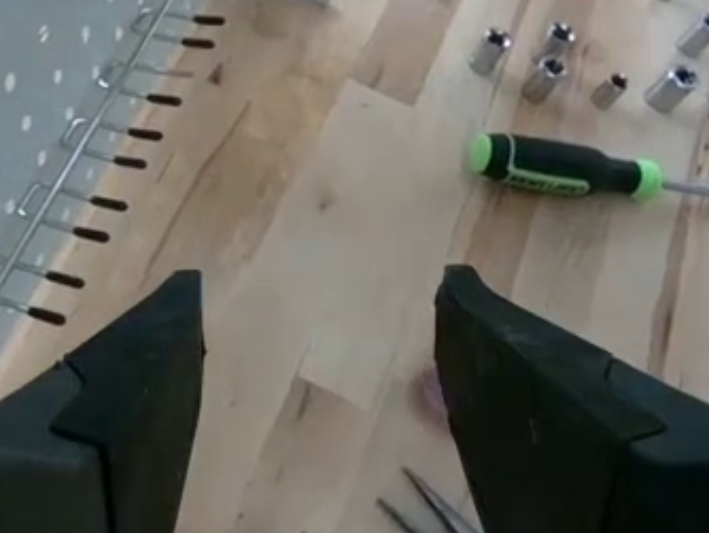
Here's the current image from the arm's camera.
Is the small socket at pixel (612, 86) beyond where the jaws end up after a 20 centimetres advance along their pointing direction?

yes

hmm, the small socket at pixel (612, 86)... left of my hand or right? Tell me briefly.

The small socket at pixel (612, 86)? right.

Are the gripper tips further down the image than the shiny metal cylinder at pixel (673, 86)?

Yes.

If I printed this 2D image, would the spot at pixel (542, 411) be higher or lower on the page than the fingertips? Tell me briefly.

In the 2D image, the spot at pixel (542, 411) appears lower than the fingertips.

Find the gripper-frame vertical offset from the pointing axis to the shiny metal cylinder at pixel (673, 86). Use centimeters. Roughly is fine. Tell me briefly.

It's 3 centimetres down in the gripper's frame.

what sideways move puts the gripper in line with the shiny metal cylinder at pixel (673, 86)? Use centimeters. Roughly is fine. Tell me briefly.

Around 25 centimetres right.

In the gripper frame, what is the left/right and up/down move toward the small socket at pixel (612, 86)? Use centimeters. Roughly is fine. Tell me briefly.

It's 21 centimetres right and 3 centimetres down.

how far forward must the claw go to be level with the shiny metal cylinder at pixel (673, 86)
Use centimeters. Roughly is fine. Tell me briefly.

Roughly 33 centimetres ahead of the tips.

